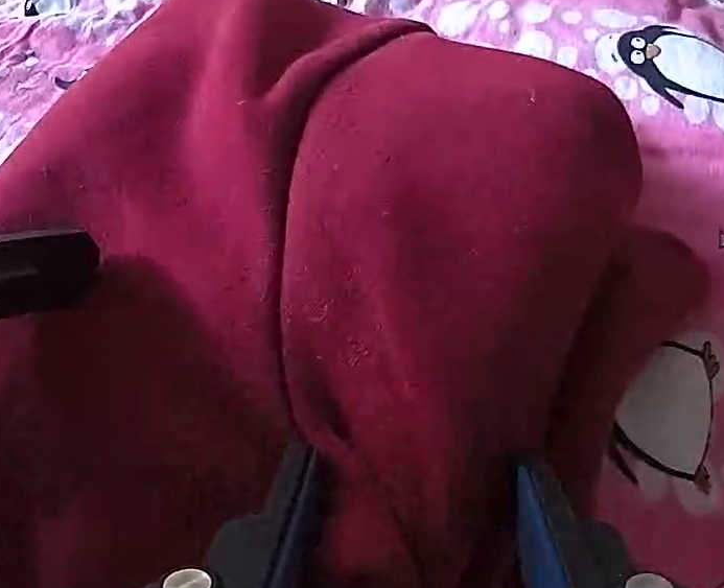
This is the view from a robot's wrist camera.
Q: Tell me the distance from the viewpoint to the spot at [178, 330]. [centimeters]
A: 14.3
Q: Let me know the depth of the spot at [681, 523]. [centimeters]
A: 14.7
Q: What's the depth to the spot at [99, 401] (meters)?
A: 0.134
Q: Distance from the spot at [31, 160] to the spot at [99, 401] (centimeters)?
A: 8.6
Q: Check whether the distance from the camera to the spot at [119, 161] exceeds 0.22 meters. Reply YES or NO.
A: NO
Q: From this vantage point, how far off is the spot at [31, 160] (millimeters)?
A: 173
